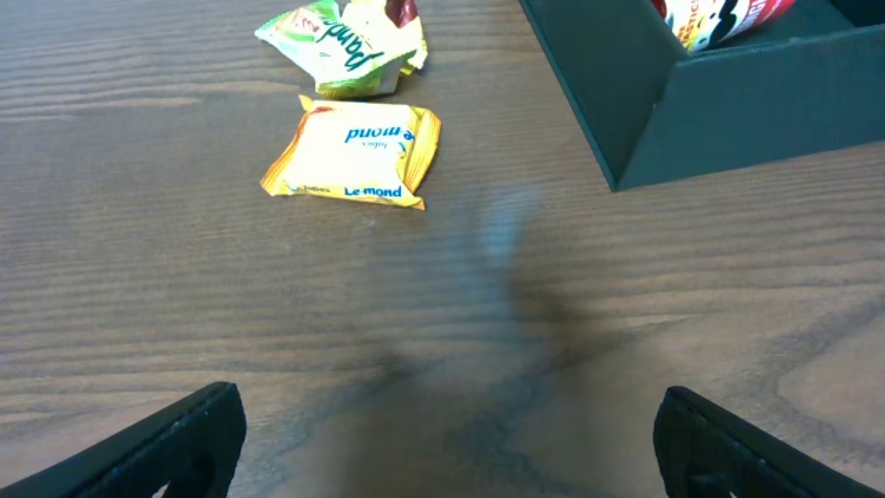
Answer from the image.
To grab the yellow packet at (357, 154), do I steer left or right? Left!
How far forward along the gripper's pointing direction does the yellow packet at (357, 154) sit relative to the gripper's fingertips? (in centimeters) 14.4 centimeters or so.
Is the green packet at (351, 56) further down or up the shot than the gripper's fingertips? In the shot, the green packet at (351, 56) appears further up.
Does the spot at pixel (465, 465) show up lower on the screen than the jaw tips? Yes.
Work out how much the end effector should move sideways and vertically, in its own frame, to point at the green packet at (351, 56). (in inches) Shift 1.9 inches to the left and 2.3 inches up.
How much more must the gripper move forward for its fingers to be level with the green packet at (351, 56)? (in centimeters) Approx. 18.7 centimeters.
